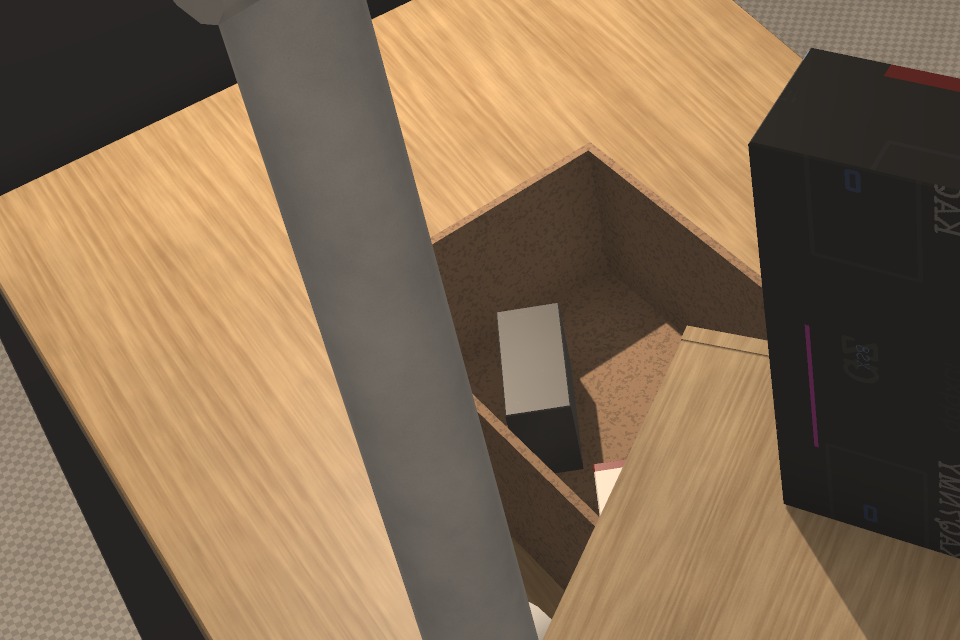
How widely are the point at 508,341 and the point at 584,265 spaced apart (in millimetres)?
129

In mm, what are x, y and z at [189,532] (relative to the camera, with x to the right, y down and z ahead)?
(-196, 144, 1444)

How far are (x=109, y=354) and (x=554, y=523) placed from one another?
43.3 centimetres

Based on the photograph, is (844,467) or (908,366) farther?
(844,467)

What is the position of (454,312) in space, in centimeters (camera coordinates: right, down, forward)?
(-1.8, -0.5, 147.5)

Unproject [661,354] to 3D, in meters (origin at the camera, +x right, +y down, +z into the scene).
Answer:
(0.126, 0.024, 1.482)

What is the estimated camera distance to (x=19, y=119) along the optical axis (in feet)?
5.55

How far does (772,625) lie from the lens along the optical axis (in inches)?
34.92

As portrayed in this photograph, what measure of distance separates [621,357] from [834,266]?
684 mm

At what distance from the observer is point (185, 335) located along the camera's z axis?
5.175 feet

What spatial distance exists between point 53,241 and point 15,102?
4.48 inches

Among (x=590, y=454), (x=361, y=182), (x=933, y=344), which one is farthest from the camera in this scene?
(x=590, y=454)

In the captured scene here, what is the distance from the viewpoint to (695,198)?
1590 millimetres

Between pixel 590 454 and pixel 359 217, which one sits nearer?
pixel 359 217

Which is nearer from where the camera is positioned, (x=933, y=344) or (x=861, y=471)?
(x=933, y=344)

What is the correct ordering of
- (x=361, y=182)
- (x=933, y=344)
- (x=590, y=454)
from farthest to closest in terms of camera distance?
(x=590, y=454)
(x=361, y=182)
(x=933, y=344)

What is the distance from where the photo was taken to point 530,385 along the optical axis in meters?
1.39

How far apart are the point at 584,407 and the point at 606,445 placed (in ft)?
0.13

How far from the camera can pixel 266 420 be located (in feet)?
4.93

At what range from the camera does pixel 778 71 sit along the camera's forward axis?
167.4 cm

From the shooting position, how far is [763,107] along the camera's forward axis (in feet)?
5.41

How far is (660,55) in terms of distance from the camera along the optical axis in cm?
171.2

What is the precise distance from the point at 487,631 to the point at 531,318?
379mm
